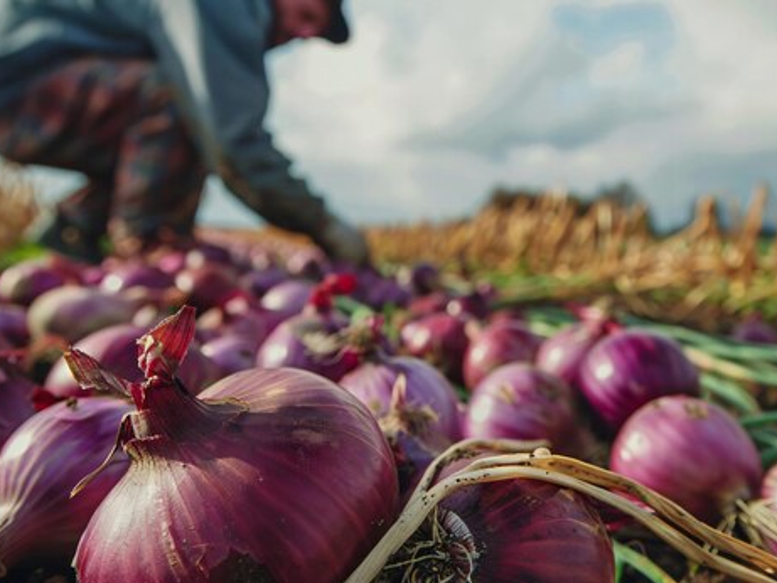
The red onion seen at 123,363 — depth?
35.2 centimeters
